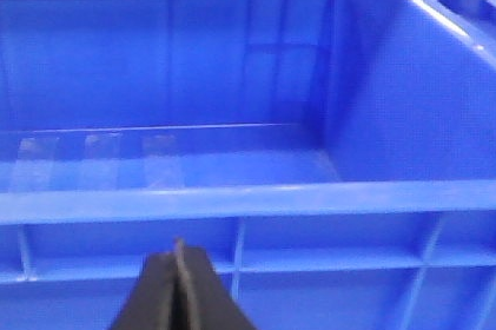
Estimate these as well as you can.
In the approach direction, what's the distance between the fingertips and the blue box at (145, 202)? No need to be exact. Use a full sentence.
To be level with the blue box at (145, 202), the gripper must still advance 2 in.
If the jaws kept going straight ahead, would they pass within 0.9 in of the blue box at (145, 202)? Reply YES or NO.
YES.
